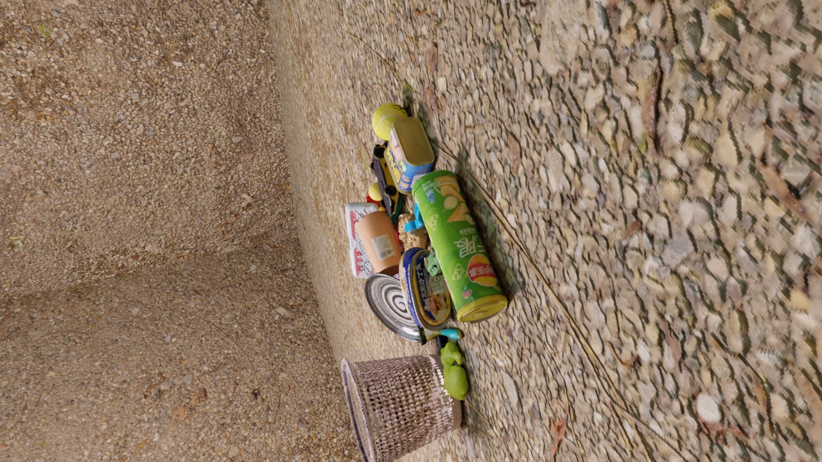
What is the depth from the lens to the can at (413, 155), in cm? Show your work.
Edge pixels: (395, 120), (418, 179)
Physical size across the view: about 10.6 cm
Apparent size = sqrt((418 - 395)^2 + (179 - 120)^2) = 63 px
Focal length: about 590 px
Distance from the camera = focal length * physical size / apparent size = 590 * 10.6 / 63 = 99.3 cm
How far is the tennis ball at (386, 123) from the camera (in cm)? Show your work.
Edge pixels: (399, 105), (375, 134)
Physical size across the view: about 6.6 cm
Apparent size = sqrt((399 - 375)^2 + (134 - 105)^2) = 38 px
Distance from the camera = focal length * physical size / apparent size = 590 * 6.6 / 38 = 102.5 cm
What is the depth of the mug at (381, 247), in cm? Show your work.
Edge pixels: (369, 213), (393, 276)
Physical size across the view: about 13.7 cm
Apparent size = sqrt((393 - 369)^2 + (276 - 213)^2) = 67 px
Distance from the camera = focal length * physical size / apparent size = 590 * 13.7 / 67 = 120.6 cm
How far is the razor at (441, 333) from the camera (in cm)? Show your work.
Edge pixels: (419, 335), (462, 336)
Physical size across the view: about 7.8 cm
Apparent size = sqrt((462 - 419)^2 + (336 - 335)^2) = 43 px
Distance from the camera = focal length * physical size / apparent size = 590 * 7.8 / 43 = 107.0 cm
